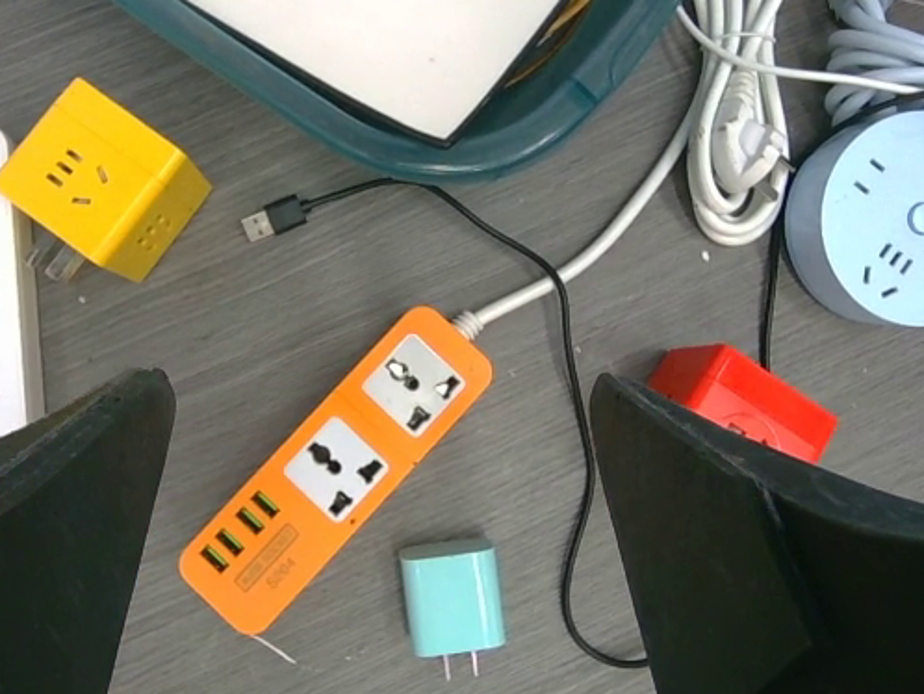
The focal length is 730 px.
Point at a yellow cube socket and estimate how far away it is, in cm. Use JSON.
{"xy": [91, 175], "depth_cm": 29.6}
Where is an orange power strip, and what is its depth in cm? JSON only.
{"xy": [303, 505], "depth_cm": 31.2}
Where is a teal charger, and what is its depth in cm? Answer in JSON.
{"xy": [451, 576], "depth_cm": 31.4}
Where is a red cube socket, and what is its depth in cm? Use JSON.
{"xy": [715, 381], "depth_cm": 29.4}
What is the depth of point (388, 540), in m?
0.341
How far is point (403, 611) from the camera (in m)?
0.338
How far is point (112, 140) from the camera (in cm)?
29.8
